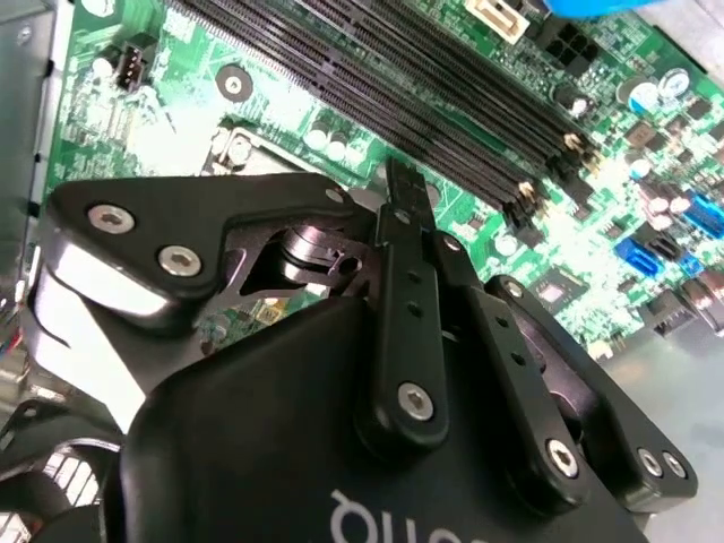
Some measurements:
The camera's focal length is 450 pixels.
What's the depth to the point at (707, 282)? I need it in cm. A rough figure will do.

17 cm

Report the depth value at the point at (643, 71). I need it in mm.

134 mm

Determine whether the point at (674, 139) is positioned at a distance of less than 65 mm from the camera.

no

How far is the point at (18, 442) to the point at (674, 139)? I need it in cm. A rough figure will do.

25 cm

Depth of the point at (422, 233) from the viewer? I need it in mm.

132 mm

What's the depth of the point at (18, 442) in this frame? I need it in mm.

163 mm

